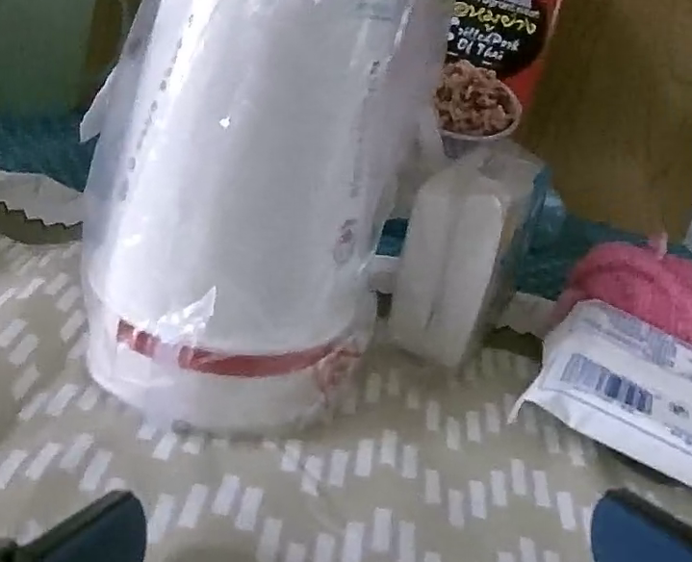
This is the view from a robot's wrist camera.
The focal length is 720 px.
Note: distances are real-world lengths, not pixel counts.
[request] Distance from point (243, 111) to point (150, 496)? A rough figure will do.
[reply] approximately 4 in
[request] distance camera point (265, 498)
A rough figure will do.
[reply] approximately 7 in
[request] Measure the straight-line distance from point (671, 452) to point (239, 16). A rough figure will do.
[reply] approximately 7 in
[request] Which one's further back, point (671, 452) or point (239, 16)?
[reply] point (671, 452)
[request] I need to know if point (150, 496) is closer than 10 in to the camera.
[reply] yes
